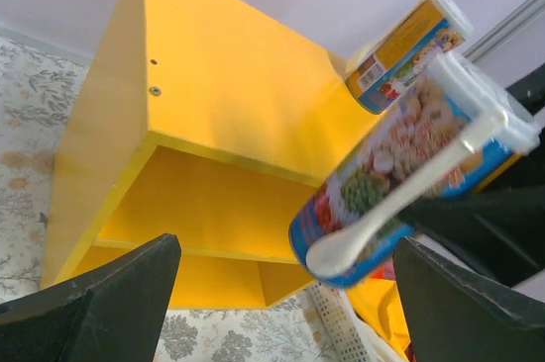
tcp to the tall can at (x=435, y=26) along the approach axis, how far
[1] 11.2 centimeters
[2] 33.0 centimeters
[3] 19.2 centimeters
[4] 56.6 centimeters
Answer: 2
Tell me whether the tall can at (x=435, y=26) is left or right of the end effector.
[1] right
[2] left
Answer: 1
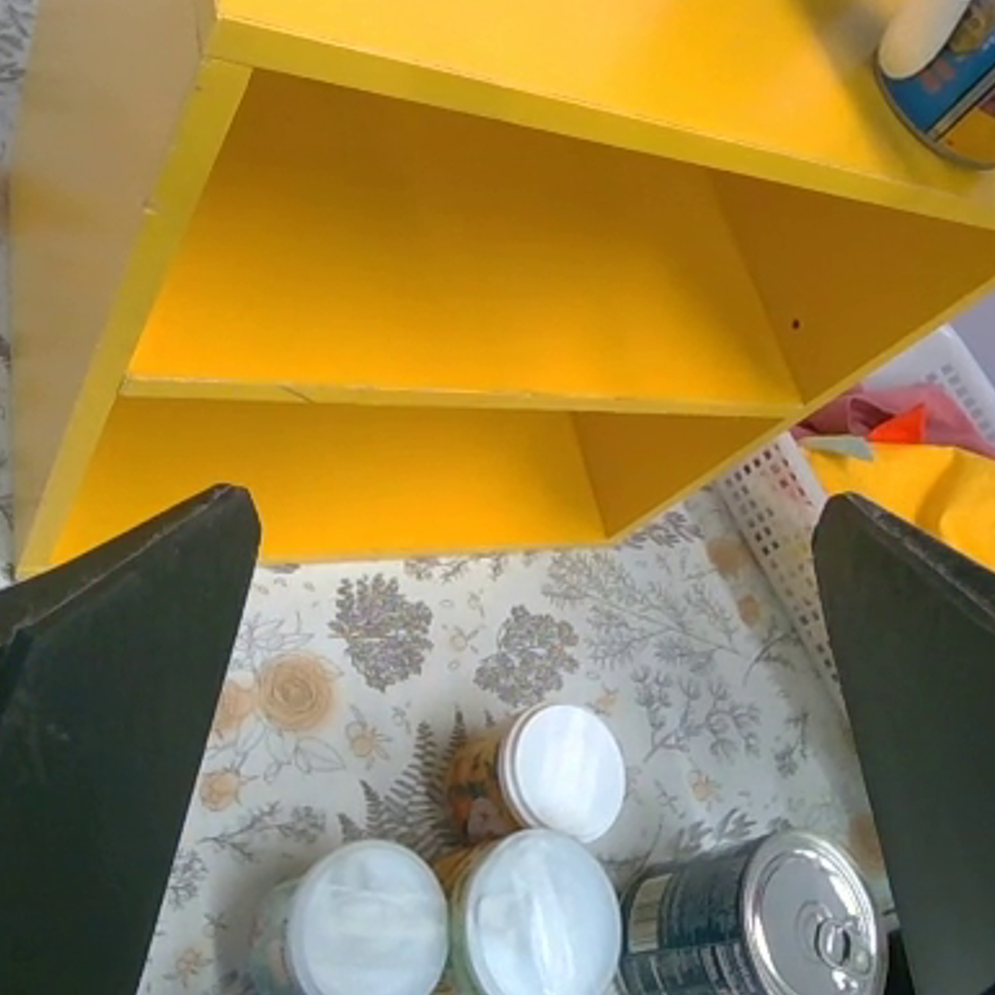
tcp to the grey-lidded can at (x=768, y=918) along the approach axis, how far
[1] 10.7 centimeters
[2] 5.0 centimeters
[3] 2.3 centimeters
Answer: 3
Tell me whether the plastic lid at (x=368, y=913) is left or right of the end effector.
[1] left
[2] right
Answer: 1
